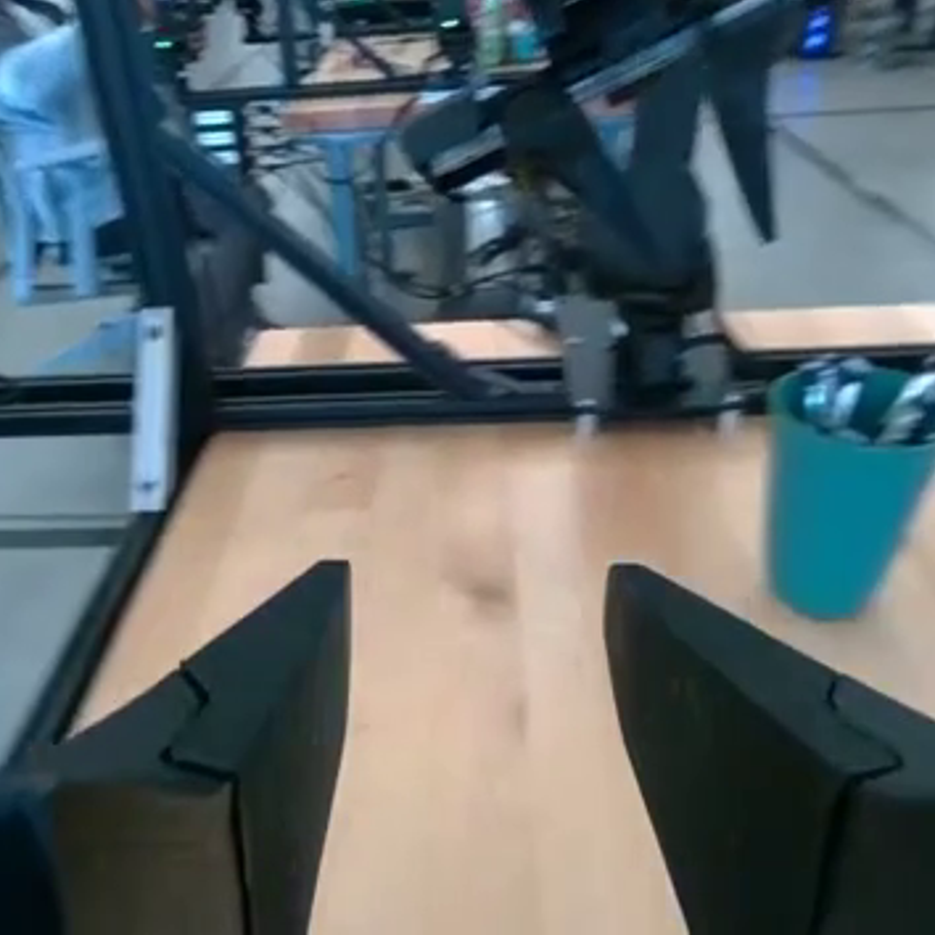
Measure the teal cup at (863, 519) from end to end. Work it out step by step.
Actual size ≈ 13.5 cm
Opposite edges: (863, 360), (863, 608)
Size in pixels = 608 - 360 = 248 px
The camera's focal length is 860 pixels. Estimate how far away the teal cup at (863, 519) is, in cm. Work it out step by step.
Distance = focal length × actual size / size in pixels = 860 × 13.5 / 248 = 46.8 cm
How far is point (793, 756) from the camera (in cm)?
6.4
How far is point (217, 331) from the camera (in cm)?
67.9
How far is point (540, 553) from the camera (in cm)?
54.0
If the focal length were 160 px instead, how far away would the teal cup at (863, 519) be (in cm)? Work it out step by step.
Distance = focal length × actual size / size in pixels = 160 × 13.5 / 248 = 8.7 cm
